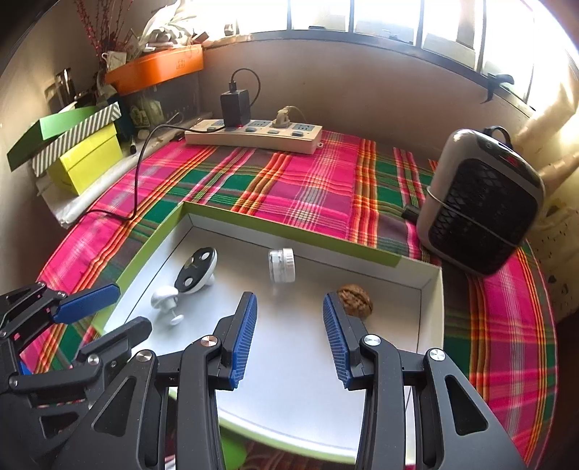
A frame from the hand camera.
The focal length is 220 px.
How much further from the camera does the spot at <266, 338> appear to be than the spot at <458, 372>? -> 9.8 cm.
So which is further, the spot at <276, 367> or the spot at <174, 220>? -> The spot at <174, 220>.
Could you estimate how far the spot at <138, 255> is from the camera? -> 15.4 cm.
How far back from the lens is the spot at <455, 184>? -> 14.0 cm.
